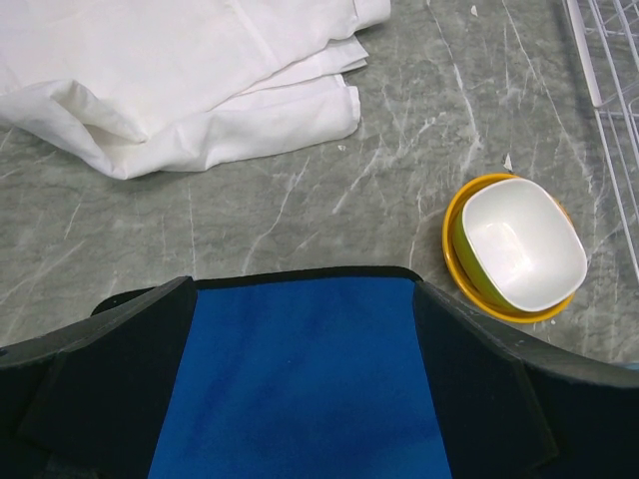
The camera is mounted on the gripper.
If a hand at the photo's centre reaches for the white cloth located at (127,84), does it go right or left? Left
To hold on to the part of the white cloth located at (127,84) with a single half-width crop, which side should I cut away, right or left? Right
